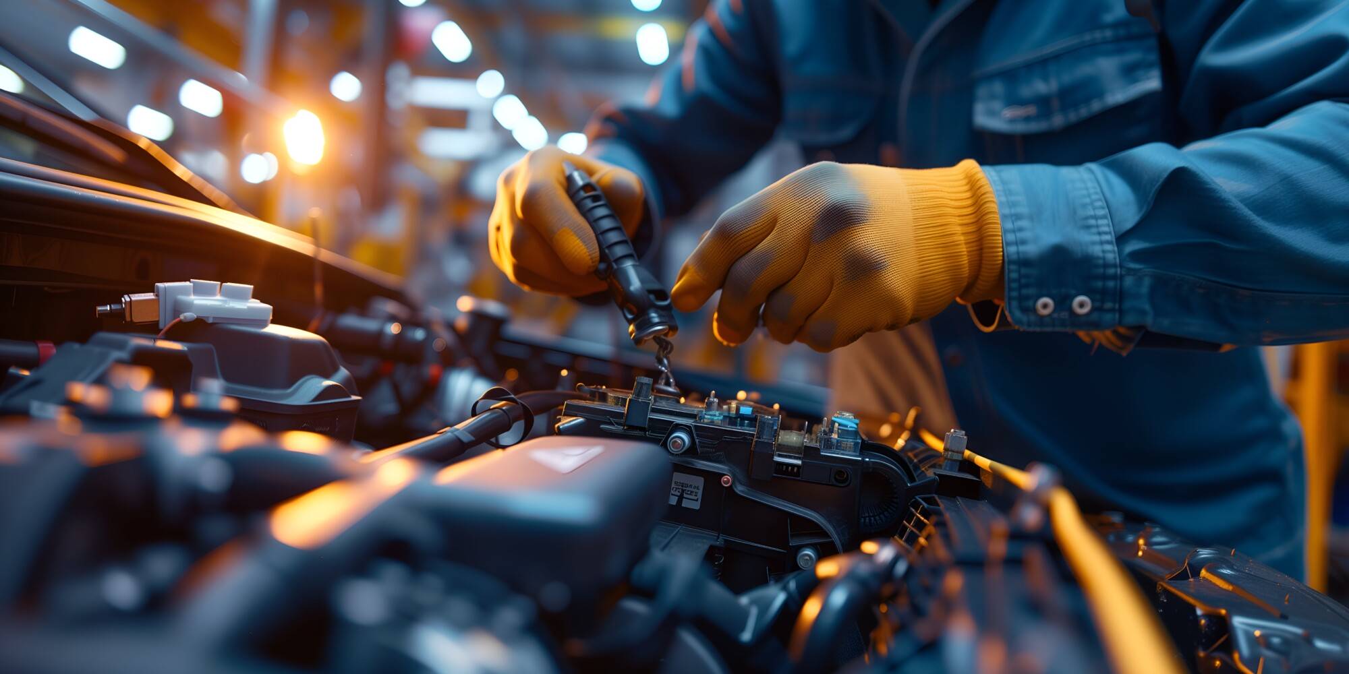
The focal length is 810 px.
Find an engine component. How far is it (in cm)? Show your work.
Location: (758, 477)
Edges: (564, 415), (898, 520)
Size in the image = √((898 − 564)² + (520 − 415)²) = 350 px
True size ≈ 18.1 cm
Distance = focal length × true size ÷ size in the image = 810 × 18.1 ÷ 350 = 41.9 cm
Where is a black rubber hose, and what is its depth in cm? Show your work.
Location: (476, 429)
Edges: (368, 461), (581, 393)
Size in the image = √((581 − 368)² + (461 − 393)²) = 224 px
True size ≈ 11.5 cm
Distance = focal length × true size ÷ size in the image = 810 × 11.5 ÷ 224 = 41.6 cm
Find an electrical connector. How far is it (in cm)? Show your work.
Location: (191, 303)
Edges: (98, 306), (270, 304)
Size in the image = √((270 − 98)² + (306 − 304)²) = 172 px
True size ≈ 8.8 cm
Distance = focal length × true size ÷ size in the image = 810 × 8.8 ÷ 172 = 41.4 cm
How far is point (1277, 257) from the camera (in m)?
0.523
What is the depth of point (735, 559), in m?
0.422
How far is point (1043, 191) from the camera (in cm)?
54.0
